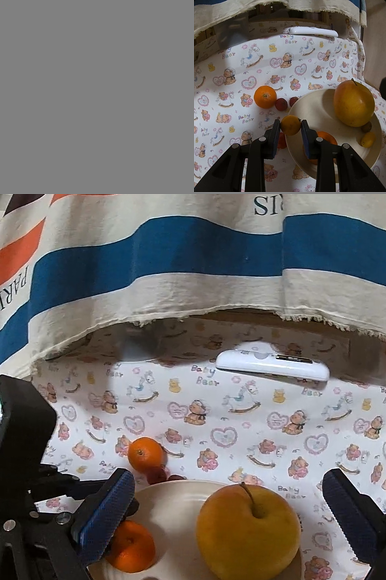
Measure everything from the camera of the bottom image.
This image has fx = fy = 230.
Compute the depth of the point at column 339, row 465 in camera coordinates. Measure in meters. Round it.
0.26
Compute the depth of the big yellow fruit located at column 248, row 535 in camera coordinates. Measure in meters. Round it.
0.13
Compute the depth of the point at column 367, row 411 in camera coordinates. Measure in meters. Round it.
0.24
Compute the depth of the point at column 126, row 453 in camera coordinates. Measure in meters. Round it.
0.33
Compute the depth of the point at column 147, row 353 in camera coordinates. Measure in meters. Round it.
0.32
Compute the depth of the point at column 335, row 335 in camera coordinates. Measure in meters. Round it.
0.34
